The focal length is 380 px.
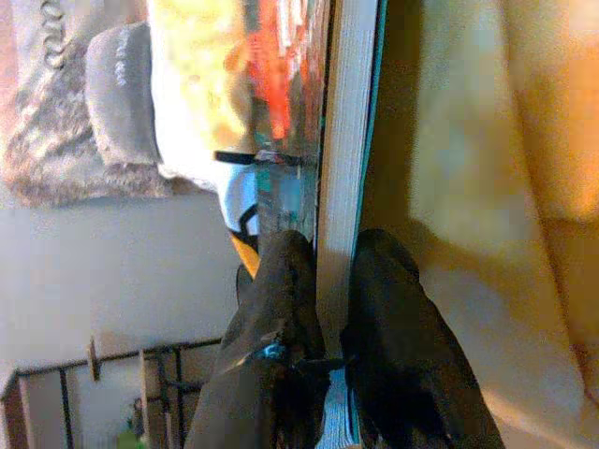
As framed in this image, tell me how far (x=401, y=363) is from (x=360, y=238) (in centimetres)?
2.7

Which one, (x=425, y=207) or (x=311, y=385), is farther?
(x=425, y=207)

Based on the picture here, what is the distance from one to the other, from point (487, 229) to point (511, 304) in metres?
0.019

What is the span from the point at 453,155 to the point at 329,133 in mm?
34

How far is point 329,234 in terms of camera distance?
7.6 cm

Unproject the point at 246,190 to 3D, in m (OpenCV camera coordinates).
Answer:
(-0.035, -0.022, 0.254)

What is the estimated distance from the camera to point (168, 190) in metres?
1.168

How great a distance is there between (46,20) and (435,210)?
4.541 ft

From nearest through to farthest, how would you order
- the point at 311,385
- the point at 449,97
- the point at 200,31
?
the point at 311,385 → the point at 449,97 → the point at 200,31

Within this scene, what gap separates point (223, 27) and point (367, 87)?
0.181 meters

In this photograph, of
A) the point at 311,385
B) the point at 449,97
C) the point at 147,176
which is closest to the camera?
the point at 311,385

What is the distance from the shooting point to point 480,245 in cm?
9.0

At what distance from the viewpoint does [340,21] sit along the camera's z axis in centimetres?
6.7

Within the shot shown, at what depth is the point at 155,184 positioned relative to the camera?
114.9 cm

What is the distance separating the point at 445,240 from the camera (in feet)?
0.303

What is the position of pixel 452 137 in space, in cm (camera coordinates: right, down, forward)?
(3.5, -2.0, 8.6)

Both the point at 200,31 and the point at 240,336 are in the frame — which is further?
the point at 200,31

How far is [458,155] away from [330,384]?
5.8cm

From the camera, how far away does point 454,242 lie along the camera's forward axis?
9.2 cm

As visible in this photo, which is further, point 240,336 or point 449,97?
point 449,97

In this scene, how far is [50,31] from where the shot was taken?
109.6cm

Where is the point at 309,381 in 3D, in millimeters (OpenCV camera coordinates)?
(2, 26, 62)

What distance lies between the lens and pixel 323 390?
66mm
